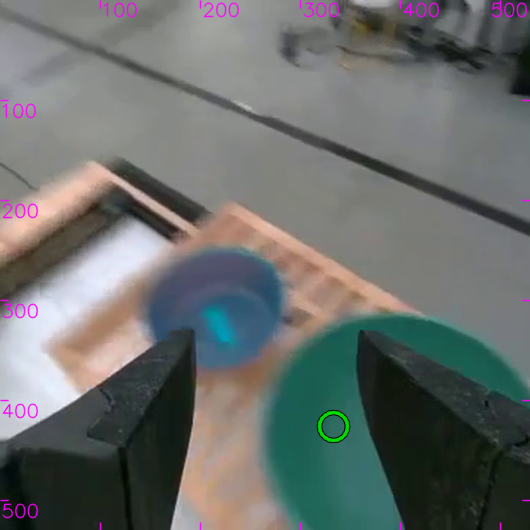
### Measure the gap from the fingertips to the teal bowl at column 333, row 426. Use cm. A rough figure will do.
approximately 22 cm

